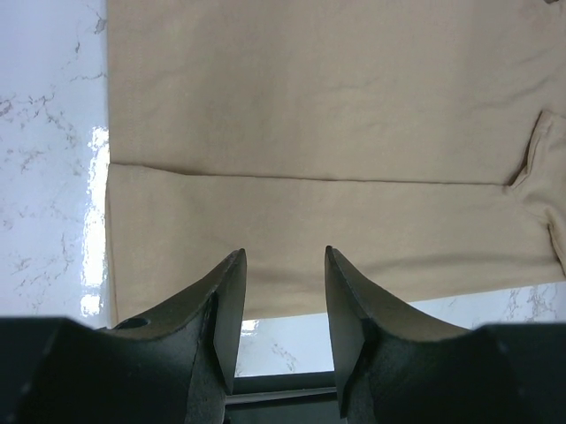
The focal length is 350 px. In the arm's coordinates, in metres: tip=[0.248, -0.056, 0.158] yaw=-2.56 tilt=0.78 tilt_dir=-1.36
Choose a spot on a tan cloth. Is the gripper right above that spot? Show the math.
Tan cloth: at (403, 90)
Going straight down, the gripper lands at: (225, 208)
Error right in the image ~ 0.169 m
Error up in the image ~ 0.103 m
Image right, in the arm's axes = (cos(yaw), sin(yaw)) = (cos(-2.56), sin(-2.56)) = (-0.836, -0.549)
Image up, in the arm's axes = (-sin(yaw), cos(yaw)) = (0.549, -0.836)
Move = error right * image right + error up * image up = 0.169 * (-0.836, -0.549) + 0.103 * (0.549, -0.836) = (-0.085, -0.179) m
Target = tip + move = (0.248, -0.056) + (-0.085, -0.179) = (0.163, -0.235) m
Distance to move = sqrt((-0.085)**2 + (-0.179)**2) = 0.198 m
Lined up (within 0.02 m)? 0.198 >= 0.02, so no
